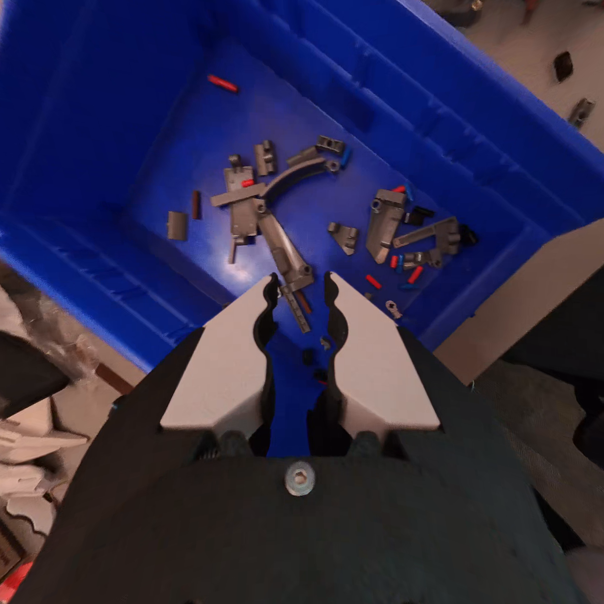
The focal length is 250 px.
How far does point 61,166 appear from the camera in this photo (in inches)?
7.00

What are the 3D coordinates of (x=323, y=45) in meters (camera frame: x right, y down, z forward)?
(0.012, -0.145, 0.143)

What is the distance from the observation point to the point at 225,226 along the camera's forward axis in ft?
0.74

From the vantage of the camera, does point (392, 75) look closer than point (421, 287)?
Yes

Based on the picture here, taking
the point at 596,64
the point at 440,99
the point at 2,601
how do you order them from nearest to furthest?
1. the point at 440,99
2. the point at 596,64
3. the point at 2,601

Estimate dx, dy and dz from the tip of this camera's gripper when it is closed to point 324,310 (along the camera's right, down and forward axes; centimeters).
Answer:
(2.0, 2.3, 7.9)

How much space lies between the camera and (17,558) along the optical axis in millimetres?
343

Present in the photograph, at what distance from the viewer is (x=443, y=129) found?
0.14 meters

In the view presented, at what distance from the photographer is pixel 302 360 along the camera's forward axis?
0.24m

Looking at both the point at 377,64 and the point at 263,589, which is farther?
the point at 377,64

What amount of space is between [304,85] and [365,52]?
2.95 inches

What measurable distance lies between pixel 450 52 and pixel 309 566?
0.545 ft

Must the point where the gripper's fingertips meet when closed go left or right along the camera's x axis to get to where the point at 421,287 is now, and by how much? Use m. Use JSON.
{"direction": "right", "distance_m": 0.101}

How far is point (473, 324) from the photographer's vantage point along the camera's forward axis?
8.56 inches

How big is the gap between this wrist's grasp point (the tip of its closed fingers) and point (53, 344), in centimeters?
27.1

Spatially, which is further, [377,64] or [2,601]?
[2,601]

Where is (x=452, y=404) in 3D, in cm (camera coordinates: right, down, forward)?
(4.0, 2.7, 6.7)

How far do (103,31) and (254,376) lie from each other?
0.22 metres

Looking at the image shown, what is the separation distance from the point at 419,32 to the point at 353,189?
0.345ft

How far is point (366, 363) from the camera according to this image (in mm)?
79

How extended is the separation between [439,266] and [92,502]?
22.4 cm

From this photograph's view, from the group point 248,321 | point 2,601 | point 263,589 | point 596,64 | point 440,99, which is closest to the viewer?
point 263,589

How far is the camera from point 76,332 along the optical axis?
0.24 m

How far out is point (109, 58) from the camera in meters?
0.16

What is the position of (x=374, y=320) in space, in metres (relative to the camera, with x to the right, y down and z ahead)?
(0.028, 0.007, 0.097)

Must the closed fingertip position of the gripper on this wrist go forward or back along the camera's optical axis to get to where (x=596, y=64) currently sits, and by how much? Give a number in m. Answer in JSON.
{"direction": "forward", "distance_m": 0.021}

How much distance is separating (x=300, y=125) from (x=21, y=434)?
421 millimetres
